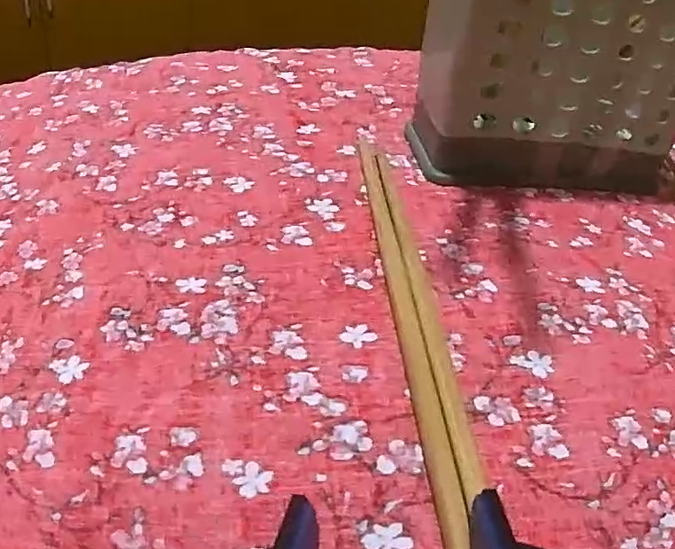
Prompt: Depth comparison between the table at pixel 43,332 and pixel 407,235: which is farther? Answer in a sentence.
Response: Of the table at pixel 43,332 and pixel 407,235, the more distant from the viewpoint is pixel 407,235.

Prompt: Camera-to-pixel 400,234 range? Answer in a sentence.
Response: Relative to the camera, pixel 400,234 sits at a depth of 20.2 cm.

Prompt: nearer the camera? pixel 248,54 or the perforated holder at pixel 575,48
Answer in a sentence.
Response: Of pixel 248,54 and the perforated holder at pixel 575,48, the one in front from the camera's view is the perforated holder at pixel 575,48.

